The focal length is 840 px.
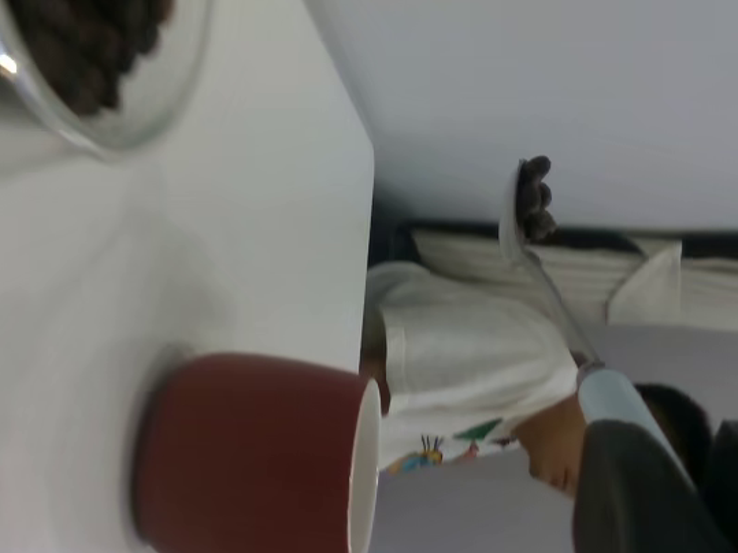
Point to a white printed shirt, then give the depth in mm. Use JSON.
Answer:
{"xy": [467, 364], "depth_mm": 1215}

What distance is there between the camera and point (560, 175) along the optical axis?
1026 millimetres

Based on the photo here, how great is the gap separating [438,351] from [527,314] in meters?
0.147

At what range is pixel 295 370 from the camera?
1.150 feet

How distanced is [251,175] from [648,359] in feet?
3.809

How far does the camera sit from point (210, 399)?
13.00 inches

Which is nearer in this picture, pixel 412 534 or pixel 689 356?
pixel 689 356

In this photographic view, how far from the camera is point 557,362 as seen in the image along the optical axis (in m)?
1.211

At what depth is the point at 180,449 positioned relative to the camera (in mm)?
321

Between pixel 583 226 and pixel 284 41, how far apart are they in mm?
877

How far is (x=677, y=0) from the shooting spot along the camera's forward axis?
579mm

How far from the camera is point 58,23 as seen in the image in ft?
0.414

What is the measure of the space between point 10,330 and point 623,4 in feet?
1.603

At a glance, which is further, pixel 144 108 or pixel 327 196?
pixel 327 196

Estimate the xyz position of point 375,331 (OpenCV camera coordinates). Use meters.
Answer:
(0.010, 0.081, 1.211)

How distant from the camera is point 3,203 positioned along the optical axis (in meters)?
0.236

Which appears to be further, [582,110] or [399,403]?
[399,403]

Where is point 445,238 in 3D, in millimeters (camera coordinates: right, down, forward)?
(125, -61, 1368)
